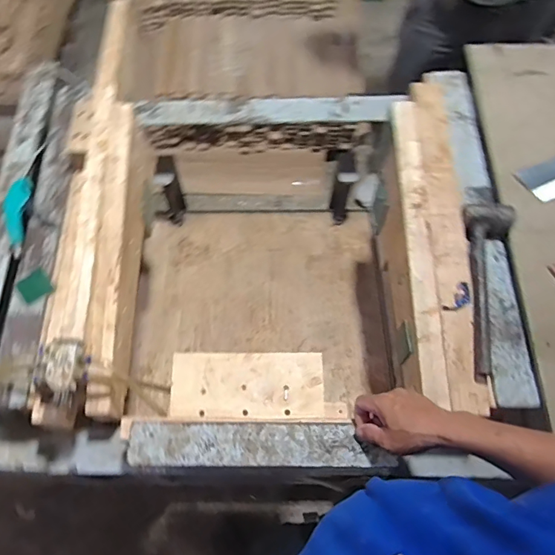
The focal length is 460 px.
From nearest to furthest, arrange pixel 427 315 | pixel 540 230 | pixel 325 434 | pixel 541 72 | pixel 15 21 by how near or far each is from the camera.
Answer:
pixel 325 434 → pixel 427 315 → pixel 540 230 → pixel 541 72 → pixel 15 21

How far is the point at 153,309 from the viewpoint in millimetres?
1294

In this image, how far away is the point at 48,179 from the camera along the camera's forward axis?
0.865m

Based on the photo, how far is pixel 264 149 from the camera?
182.4 cm

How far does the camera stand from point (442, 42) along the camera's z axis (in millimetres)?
1229

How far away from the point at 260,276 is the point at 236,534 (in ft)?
2.563

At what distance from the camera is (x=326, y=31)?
1.727 m

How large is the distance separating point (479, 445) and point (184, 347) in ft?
2.740

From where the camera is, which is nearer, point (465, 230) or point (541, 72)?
point (465, 230)

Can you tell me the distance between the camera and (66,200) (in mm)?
858

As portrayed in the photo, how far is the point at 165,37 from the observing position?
1.855m

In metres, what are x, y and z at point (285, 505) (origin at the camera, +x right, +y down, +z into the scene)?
(0.021, 0.682, 1.344)

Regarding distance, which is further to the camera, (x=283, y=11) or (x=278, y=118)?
(x=283, y=11)

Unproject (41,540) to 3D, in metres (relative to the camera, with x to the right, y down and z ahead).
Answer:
(-0.708, 0.789, 1.297)

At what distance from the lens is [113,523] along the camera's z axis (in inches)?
52.00

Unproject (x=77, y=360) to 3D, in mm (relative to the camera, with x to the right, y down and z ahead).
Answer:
(-304, 127, 675)

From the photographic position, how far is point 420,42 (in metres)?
1.277

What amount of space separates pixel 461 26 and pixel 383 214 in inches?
23.35

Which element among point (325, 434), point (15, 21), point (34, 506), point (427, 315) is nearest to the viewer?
point (325, 434)

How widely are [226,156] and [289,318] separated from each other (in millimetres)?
842

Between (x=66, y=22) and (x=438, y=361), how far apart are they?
7.809 ft

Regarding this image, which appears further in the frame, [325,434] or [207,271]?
[207,271]

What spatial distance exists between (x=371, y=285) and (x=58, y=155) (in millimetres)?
872
